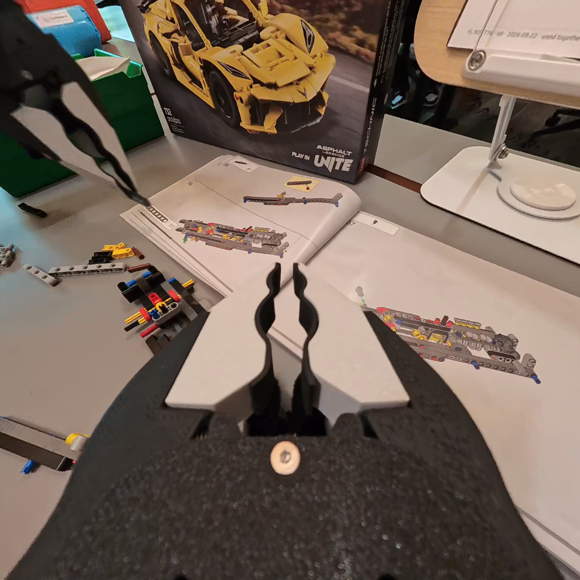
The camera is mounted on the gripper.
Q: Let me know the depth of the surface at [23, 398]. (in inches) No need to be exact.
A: Close to 8 in.
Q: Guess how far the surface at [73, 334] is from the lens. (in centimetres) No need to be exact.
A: Somewhere near 23 cm.
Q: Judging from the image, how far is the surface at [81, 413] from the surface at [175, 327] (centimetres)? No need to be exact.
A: Estimated: 9 cm.
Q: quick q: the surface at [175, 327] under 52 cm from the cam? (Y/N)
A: Y
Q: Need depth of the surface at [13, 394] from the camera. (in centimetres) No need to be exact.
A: Depth: 21 cm.
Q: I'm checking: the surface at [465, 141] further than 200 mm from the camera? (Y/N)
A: Y
